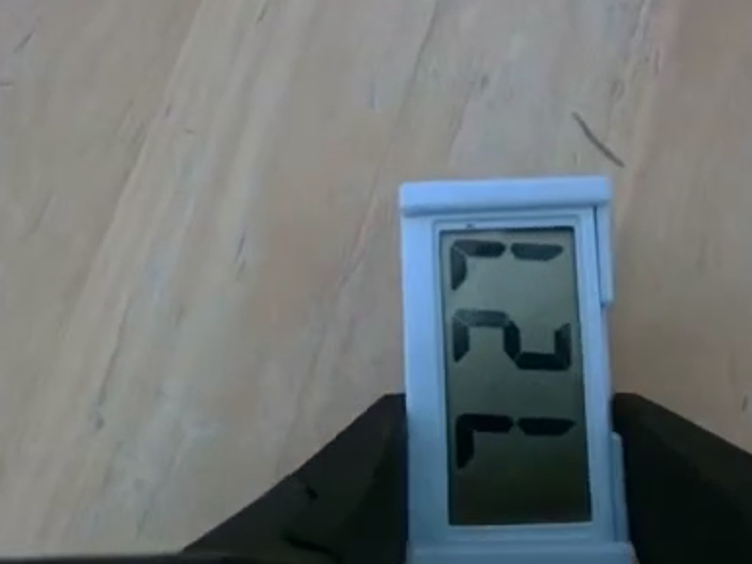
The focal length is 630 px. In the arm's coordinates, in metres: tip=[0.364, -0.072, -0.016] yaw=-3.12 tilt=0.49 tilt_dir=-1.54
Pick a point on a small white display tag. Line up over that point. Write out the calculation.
Small white display tag: pixel (508, 407)
Spot straight below the gripper: (508, 416)
Gap right in the image ≈ -0.002 m
Gap up in the image ≈ 0.001 m
Image right, in the arm's axes = (cos(yaw), sin(yaw)) = (cos(-3.12), sin(-3.12)) = (-1.000, -0.022)
Image up, in the arm's axes = (-sin(yaw), cos(yaw)) = (0.022, -1.000)
Move = gap right × image right + gap up × image up = -0.002 × (-1.000, -0.022) + 0.001 × (0.022, -1.000) = (0.002, -0.001) m
New position = tip + move = (0.364, -0.072) + (0.002, -0.001) = (0.366, -0.073) m
Length of the move = √(0.002² + (-0.001)²) = 0.002 m
Already lined up (within 0.02 m)? 0.002 < 0.02, so yes
